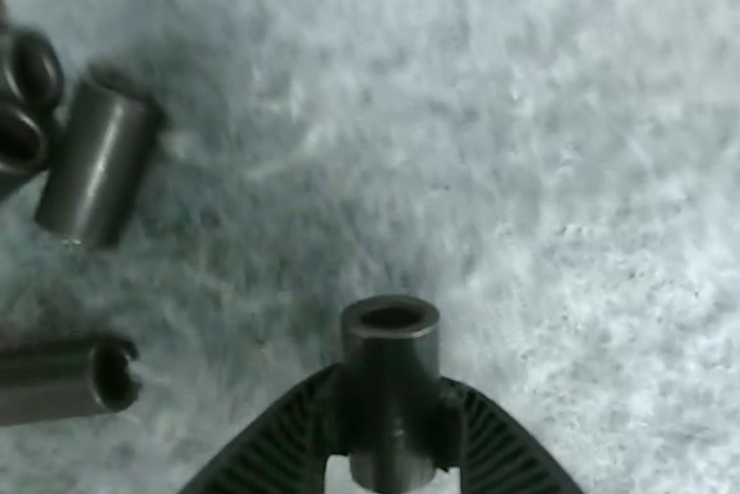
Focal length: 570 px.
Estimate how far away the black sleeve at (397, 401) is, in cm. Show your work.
Actual size: about 3.9 cm
Edge pixels: (379, 296), (413, 490)
Size in pixels = sqrt((413 - 379)^2 + (490 - 296)^2) = 197 px
Depth = focal length * actual size / size in pixels = 570 * 3.9 / 197 = 11.3 cm
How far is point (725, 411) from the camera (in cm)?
13.1
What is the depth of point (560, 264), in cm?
13.2
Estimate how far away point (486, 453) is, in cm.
10.2
